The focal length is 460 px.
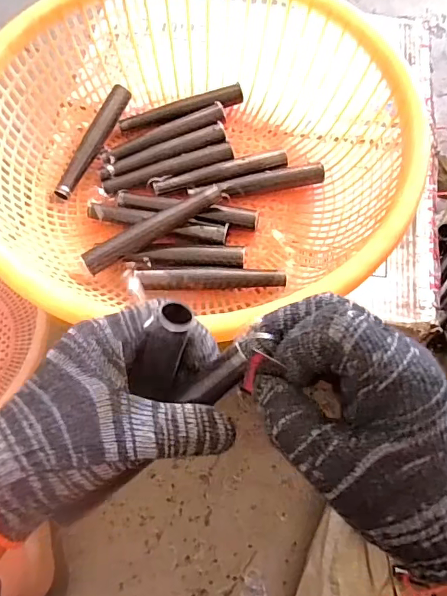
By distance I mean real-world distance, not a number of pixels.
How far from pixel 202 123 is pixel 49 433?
41.5cm

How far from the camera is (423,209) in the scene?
50.8 cm

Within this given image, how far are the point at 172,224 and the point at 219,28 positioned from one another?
0.791 ft

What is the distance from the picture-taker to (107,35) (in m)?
0.501

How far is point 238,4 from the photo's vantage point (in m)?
0.497

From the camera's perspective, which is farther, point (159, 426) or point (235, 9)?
point (235, 9)

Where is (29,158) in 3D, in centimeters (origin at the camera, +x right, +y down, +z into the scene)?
(-20.1, -14.4, 47.8)

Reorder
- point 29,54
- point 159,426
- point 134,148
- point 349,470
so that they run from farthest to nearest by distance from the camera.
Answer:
point 134,148
point 29,54
point 159,426
point 349,470

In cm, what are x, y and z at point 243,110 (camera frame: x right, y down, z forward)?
(2.4, -22.8, 56.2)

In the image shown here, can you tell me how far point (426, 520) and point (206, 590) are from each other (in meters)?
0.547

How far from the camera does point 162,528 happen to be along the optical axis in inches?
25.91

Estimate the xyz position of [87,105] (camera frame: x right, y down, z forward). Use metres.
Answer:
(-0.156, -0.221, 0.528)

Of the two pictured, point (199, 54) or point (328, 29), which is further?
point (199, 54)

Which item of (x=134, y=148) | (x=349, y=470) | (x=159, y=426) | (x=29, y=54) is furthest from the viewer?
(x=134, y=148)

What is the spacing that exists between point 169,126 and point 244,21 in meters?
0.140

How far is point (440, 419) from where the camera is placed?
0.186 metres

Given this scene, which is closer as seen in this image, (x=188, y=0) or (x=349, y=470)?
(x=349, y=470)

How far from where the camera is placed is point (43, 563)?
1.844 ft

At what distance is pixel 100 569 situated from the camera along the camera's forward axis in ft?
2.083

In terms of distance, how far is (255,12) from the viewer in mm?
498

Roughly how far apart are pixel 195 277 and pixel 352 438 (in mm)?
280

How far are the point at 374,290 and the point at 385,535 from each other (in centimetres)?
31.0

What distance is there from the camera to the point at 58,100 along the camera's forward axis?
0.502 m
